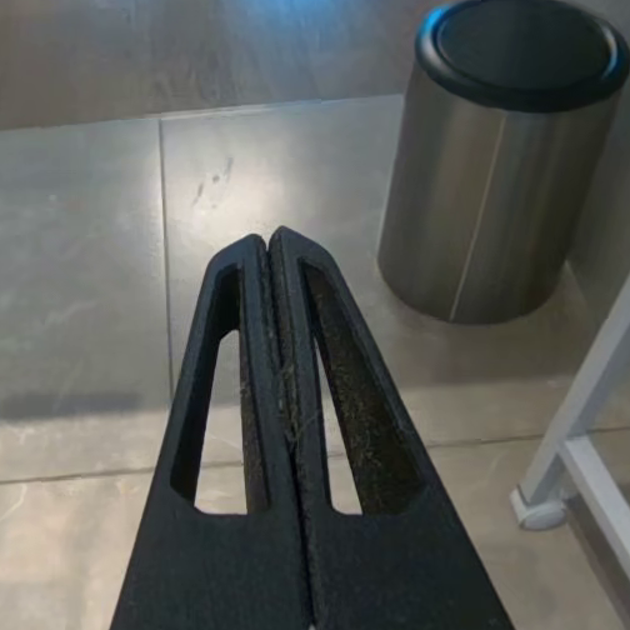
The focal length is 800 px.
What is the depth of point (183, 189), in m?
1.107
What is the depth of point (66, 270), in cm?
102.6
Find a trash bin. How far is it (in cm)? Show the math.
Location: (520, 68)
Opposite edges: (401, 126), (586, 188)
Size in pixels = √((586 - 401)² + (188 - 126)²) = 195 px
Actual size ≈ 19.7 cm
Depth = focal length × actual size / size in pixels = 800 × 19.7 / 195 = 80.8 cm
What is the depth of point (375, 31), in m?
1.331
